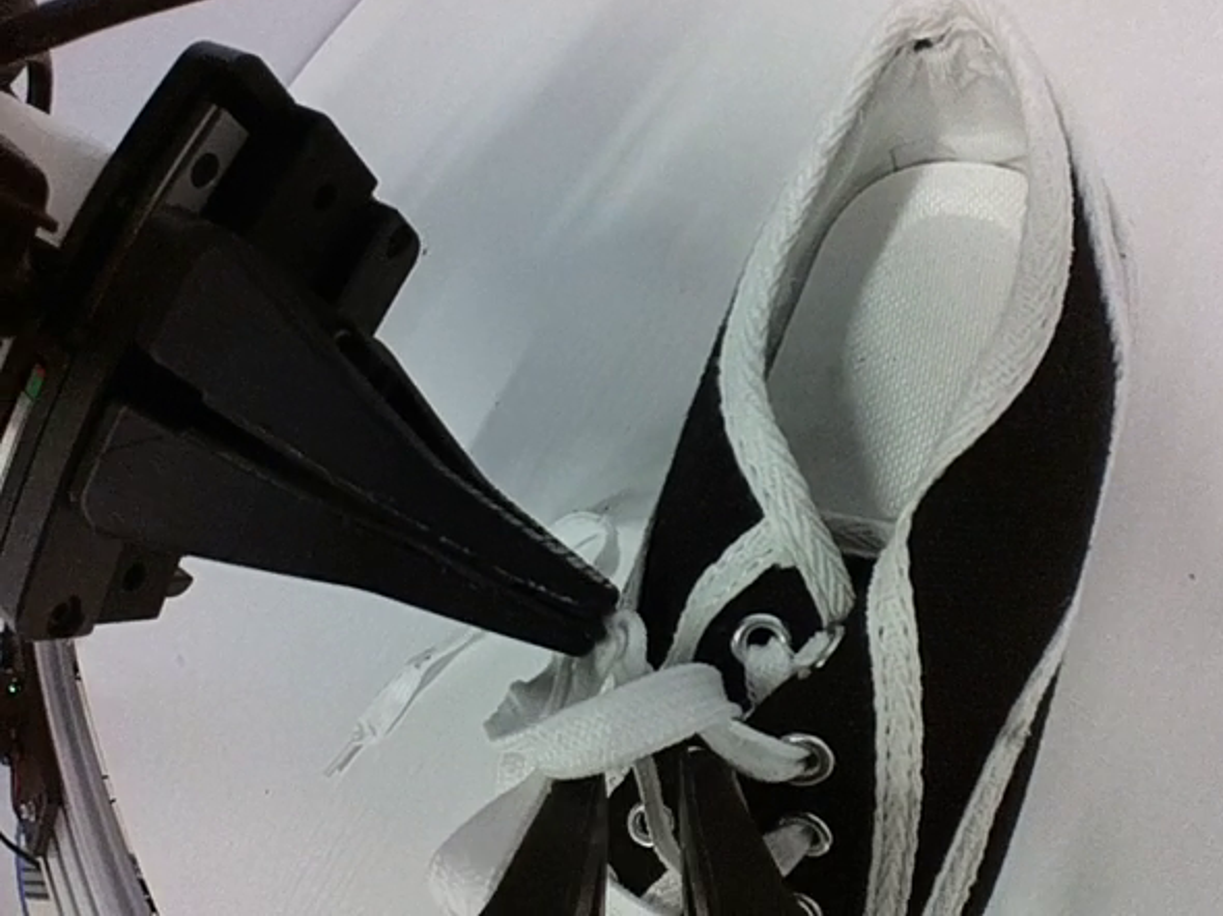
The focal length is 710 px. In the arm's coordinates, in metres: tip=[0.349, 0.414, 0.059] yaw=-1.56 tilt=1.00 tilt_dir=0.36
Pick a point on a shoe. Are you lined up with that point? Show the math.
Shoe: at (896, 326)
Going straight down, the gripper lands at: (644, 783)
Offset right in the image ≈ 0.043 m
Offset up in the image ≈ 0.080 m
Image right, in the arm's axes = (cos(yaw), sin(yaw)) = (cos(-1.56), sin(-1.56)) = (0.011, -1.000)
Image up, in the arm's axes = (-sin(yaw), cos(yaw)) = (1.000, 0.011)
Move = offset right × image right + offset up × image up = 0.043 × (0.011, -1.000) + 0.080 × (1.000, 0.011) = (0.080, -0.042) m
Target = tip + move = (0.349, 0.414) + (0.080, -0.042) = (0.429, 0.372) m
Length of the move = √(0.080² + (-0.042)²) = 0.090 m
Lined up (within 0.02 m)? 0.090 ≥ 0.02, so no
